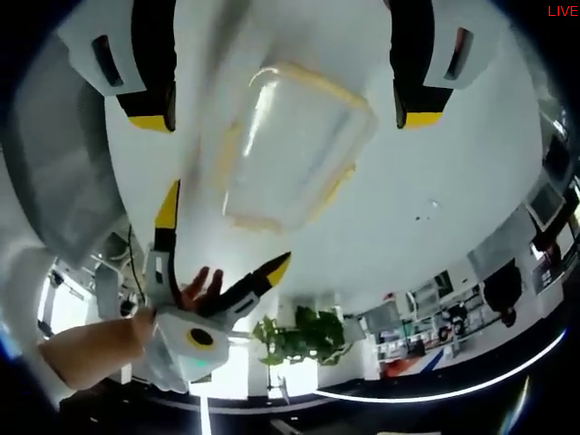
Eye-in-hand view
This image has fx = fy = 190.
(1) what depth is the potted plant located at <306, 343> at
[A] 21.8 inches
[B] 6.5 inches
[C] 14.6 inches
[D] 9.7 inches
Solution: [A] 21.8 inches
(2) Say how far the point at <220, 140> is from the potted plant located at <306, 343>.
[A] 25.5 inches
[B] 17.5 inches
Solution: [A] 25.5 inches
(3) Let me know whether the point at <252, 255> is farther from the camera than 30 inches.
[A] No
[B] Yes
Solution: [A] No
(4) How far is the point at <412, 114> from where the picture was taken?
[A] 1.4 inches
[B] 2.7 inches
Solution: [B] 2.7 inches
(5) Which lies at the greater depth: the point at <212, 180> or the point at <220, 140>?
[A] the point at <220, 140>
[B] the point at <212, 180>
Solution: [B] the point at <212, 180>
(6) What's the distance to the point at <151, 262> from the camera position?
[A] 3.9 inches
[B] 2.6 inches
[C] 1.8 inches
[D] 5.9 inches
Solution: [D] 5.9 inches
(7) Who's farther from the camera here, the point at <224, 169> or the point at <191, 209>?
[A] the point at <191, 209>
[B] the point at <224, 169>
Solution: [A] the point at <191, 209>
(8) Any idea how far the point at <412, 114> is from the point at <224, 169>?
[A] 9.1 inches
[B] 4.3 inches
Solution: [A] 9.1 inches
